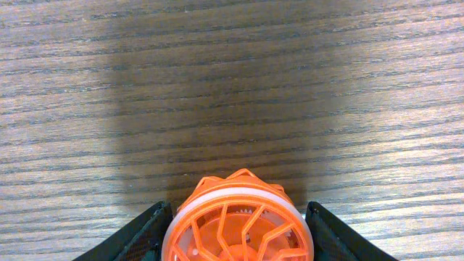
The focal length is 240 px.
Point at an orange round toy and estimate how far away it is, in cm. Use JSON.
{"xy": [239, 222], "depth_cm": 7.6}
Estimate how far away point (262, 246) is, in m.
0.074
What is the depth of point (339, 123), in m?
0.095
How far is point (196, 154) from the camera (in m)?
0.096
